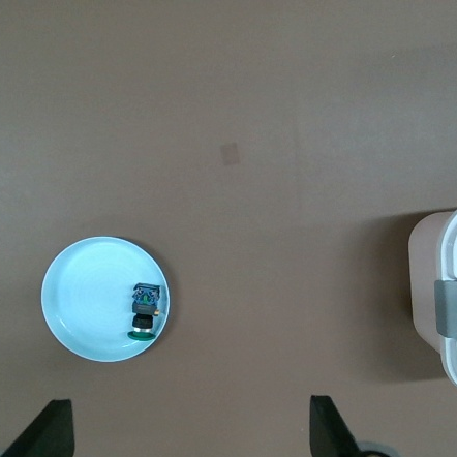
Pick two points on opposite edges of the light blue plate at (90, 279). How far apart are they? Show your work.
True span ≈ 18.5 cm
Edges: (60, 254), (150, 344)
Apparent span = sqrt((150 - 60)^2 + (344 - 254)^2) = 127 px
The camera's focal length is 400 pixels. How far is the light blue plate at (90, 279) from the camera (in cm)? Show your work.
Depth = focal length * true span / apparent span = 400 * 18.5 / 127 = 58.3 cm
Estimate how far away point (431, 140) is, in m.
0.570
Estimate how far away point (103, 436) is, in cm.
62.0
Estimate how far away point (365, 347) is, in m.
0.605
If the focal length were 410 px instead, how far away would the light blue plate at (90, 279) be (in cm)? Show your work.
Depth = focal length * true span / apparent span = 410 * 18.5 / 127 = 59.7 cm
